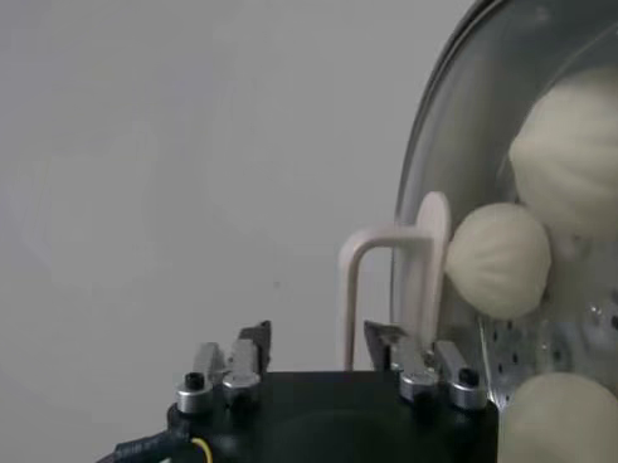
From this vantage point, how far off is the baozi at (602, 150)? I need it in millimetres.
The depth is 178 mm.
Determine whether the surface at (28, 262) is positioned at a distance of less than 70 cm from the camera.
Yes
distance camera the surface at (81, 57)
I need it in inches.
19.5 in, roughly.
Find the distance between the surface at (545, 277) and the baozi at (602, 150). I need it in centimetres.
It comes to 9.5 cm.
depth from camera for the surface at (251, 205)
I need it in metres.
It's about 0.527 m away.
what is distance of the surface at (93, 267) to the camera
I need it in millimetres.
Maybe 529 mm.
